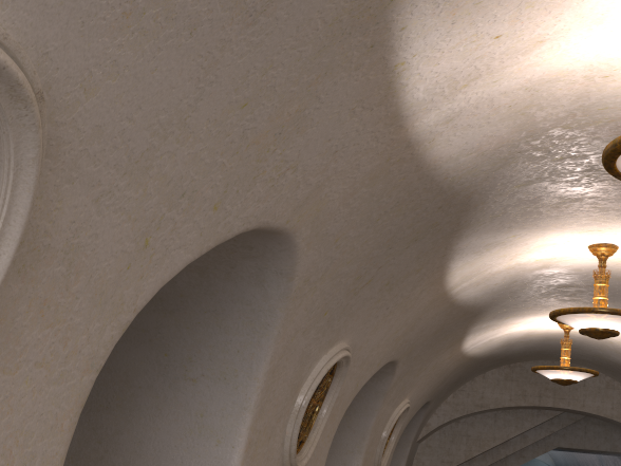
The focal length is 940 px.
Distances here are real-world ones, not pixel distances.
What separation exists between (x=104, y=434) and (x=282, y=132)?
10.8 ft

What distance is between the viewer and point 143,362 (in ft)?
21.8

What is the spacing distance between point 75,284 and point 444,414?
15.7 meters

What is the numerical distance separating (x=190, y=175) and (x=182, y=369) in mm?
2886

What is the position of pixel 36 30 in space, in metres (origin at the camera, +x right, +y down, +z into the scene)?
(-0.76, -0.56, 2.71)

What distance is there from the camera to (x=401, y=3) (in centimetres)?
404

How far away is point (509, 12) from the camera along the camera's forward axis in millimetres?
4478

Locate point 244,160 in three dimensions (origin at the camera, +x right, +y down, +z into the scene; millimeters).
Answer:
(-294, -327, 4282)

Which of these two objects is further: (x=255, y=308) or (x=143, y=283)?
(x=255, y=308)

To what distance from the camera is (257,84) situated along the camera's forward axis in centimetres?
388

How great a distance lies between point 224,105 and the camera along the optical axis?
12.5 feet

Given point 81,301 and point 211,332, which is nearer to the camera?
point 81,301

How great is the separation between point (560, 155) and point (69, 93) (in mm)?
4492

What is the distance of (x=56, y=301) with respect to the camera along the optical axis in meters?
3.51

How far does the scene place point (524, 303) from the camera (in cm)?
1222

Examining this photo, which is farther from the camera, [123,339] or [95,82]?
[123,339]

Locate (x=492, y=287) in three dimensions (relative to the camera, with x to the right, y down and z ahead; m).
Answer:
(2.10, 0.63, 10.68)

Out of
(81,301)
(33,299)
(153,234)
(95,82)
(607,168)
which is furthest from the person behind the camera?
(607,168)

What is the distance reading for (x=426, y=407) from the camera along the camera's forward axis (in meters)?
17.2

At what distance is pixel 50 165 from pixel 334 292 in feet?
13.0

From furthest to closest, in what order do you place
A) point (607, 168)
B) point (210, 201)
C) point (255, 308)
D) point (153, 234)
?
point (255, 308) > point (607, 168) > point (210, 201) > point (153, 234)

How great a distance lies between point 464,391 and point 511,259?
9.54 m

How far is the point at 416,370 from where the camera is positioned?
12.8 m
